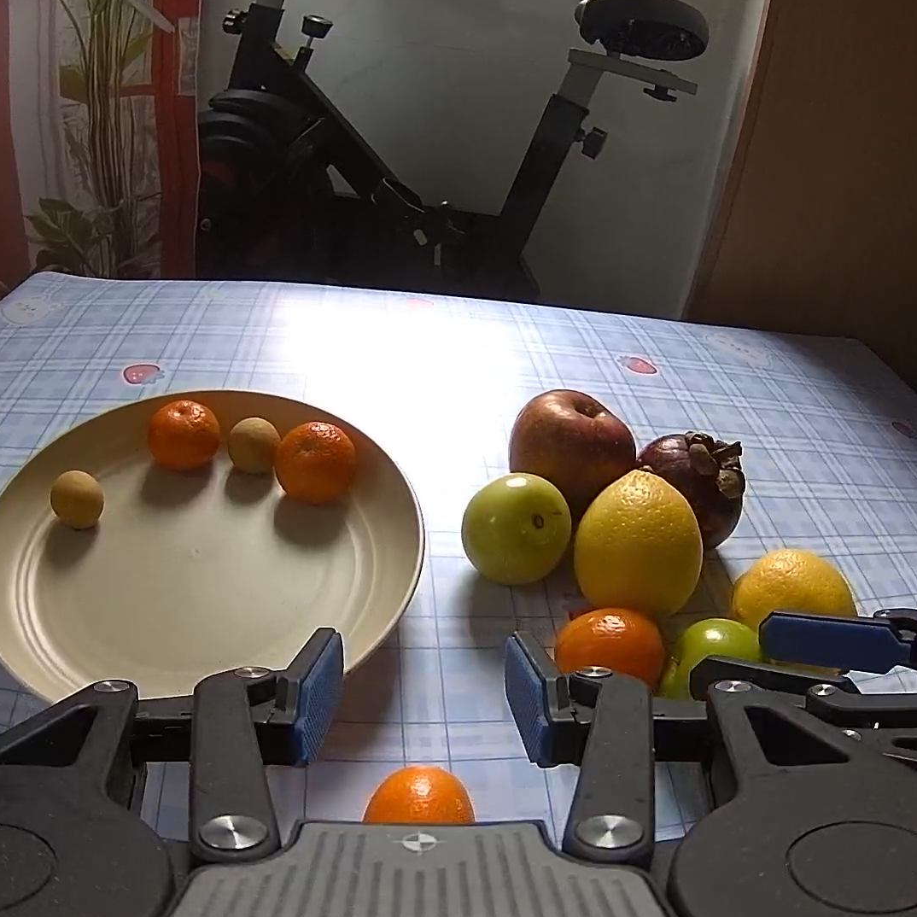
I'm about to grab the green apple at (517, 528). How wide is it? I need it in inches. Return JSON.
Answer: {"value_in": 1.8}
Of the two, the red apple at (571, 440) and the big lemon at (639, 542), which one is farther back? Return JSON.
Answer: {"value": "red apple"}
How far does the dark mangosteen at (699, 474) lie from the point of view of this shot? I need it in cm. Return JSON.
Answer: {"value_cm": 27.7}
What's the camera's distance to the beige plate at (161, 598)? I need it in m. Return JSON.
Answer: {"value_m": 0.247}
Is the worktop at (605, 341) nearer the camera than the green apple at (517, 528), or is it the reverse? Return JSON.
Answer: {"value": "green apple"}
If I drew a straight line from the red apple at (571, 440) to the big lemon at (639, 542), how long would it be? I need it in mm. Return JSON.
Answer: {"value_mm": 61}
